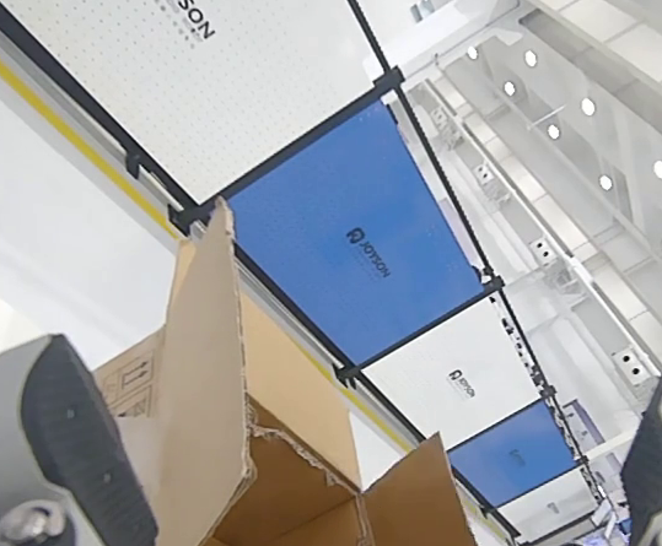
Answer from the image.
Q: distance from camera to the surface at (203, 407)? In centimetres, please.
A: about 28.4 cm
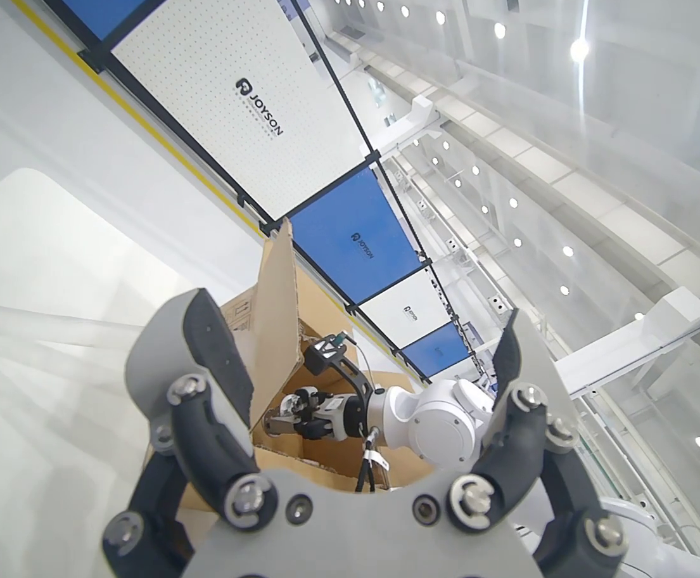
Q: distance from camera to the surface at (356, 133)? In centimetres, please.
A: about 238.5 cm
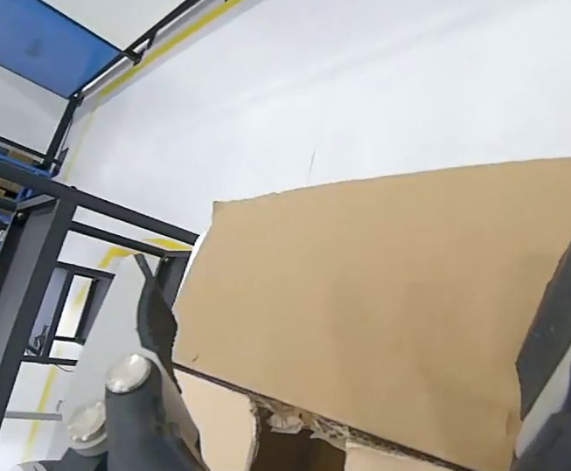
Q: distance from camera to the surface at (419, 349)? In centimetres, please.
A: about 15.2 cm
